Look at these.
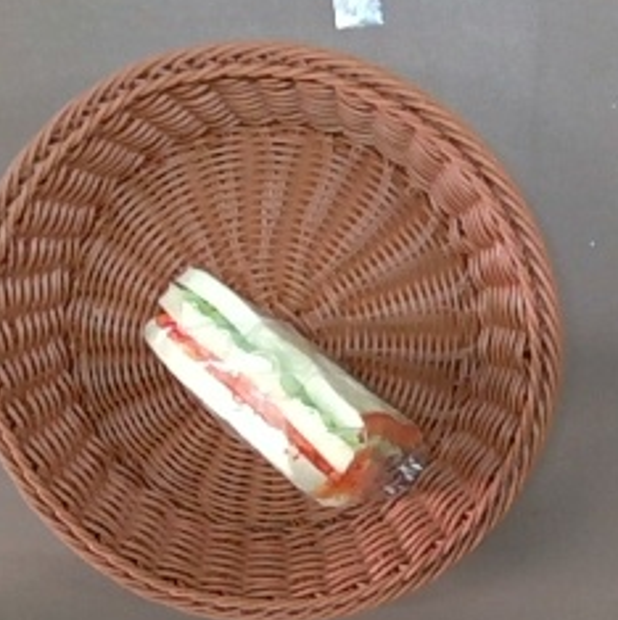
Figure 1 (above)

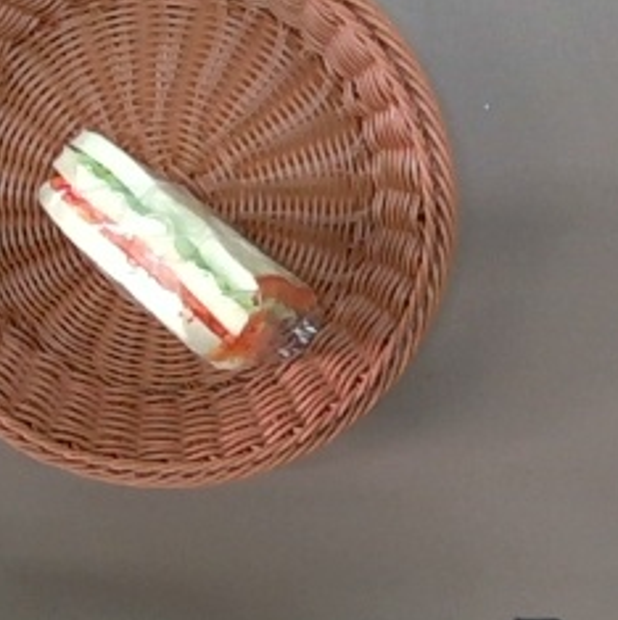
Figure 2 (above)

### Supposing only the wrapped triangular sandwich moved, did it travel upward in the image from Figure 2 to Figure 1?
no

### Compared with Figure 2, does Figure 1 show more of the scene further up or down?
up

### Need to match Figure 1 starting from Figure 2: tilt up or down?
up

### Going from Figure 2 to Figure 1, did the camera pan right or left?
left

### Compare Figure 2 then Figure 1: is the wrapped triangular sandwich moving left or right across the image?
right

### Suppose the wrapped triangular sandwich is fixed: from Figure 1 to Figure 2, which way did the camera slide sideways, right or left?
right

